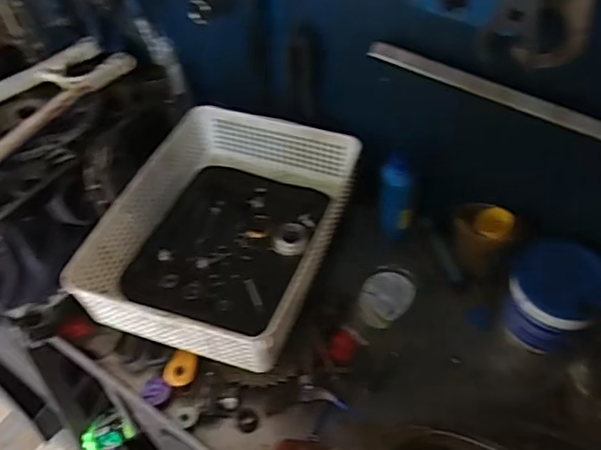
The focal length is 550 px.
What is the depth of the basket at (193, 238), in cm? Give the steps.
Endpoints: (259, 116), (166, 346)
True span ≈ 31.3 cm
Span in the image = √((259 − 166)² + (346 − 116)²) = 248 px
Distance from the camera = focal length × true span ÷ span in the image = 550 × 31.3 ÷ 248 = 69.4 cm
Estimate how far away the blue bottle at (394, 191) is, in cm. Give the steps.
Endpoints: (397, 154), (393, 240)
True span ≈ 11.4 cm
Span in the image = √((397 − 393)² + (240 − 154)²) = 86 px
Distance from the camera = focal length × true span ÷ span in the image = 550 × 11.4 ÷ 86 = 72.9 cm
